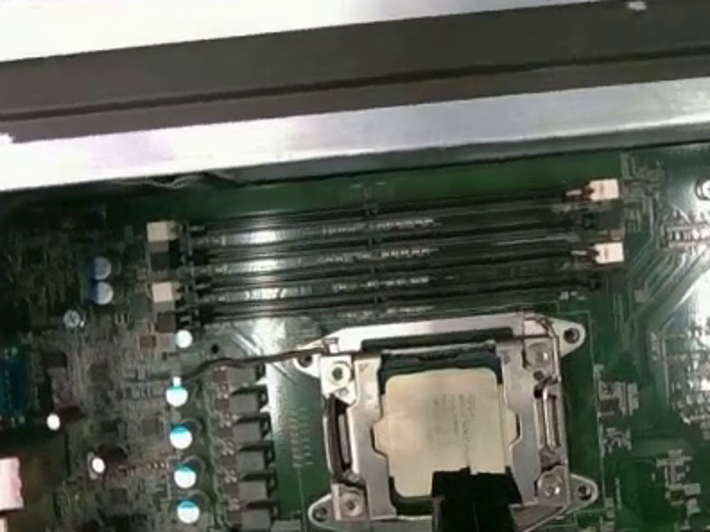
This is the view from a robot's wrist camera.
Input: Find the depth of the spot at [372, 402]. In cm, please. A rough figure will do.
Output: 25 cm.
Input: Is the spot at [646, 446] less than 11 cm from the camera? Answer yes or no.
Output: No.
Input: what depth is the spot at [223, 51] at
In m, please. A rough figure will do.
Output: 0.10 m.
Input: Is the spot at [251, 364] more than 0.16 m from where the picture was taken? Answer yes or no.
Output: Yes.
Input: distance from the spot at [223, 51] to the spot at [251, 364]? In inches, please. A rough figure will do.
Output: 7 in.
